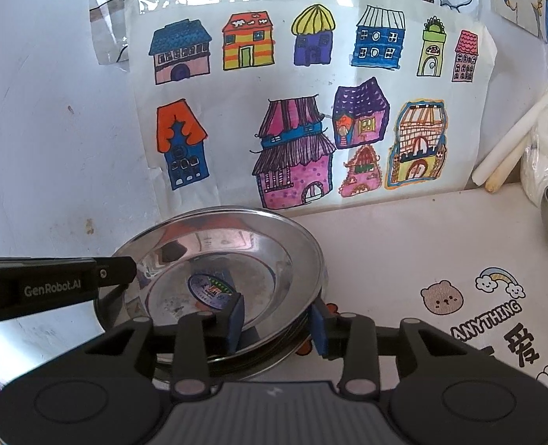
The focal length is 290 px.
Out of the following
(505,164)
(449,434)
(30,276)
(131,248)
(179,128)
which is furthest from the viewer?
(505,164)

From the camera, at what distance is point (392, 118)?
0.260 meters

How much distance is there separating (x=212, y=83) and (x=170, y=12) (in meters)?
0.071

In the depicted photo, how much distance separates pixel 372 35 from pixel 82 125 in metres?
0.264

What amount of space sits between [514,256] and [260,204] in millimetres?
280

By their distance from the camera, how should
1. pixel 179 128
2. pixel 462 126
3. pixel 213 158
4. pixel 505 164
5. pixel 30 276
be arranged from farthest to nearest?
pixel 505 164 → pixel 462 126 → pixel 213 158 → pixel 179 128 → pixel 30 276

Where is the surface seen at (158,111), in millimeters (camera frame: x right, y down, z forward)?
(-95, -92, 212)

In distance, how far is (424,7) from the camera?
191 mm

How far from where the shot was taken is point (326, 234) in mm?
275

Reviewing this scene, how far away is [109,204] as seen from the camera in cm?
25.1

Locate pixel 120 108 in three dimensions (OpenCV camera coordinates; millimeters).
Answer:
(-127, -96, 203)

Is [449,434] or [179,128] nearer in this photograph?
[449,434]

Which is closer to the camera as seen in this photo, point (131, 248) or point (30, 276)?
point (30, 276)

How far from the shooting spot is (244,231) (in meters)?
0.211

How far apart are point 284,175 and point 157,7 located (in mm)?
191

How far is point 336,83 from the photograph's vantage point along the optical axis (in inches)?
9.01

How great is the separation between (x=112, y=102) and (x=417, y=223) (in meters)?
0.311

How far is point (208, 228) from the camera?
0.704 feet

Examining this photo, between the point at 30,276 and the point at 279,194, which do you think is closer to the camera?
the point at 30,276

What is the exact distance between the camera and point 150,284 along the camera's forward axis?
0.603 ft

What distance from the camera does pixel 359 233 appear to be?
0.272m

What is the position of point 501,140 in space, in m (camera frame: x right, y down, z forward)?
(0.314, -0.117, 0.299)

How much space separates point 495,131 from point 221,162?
1.155ft
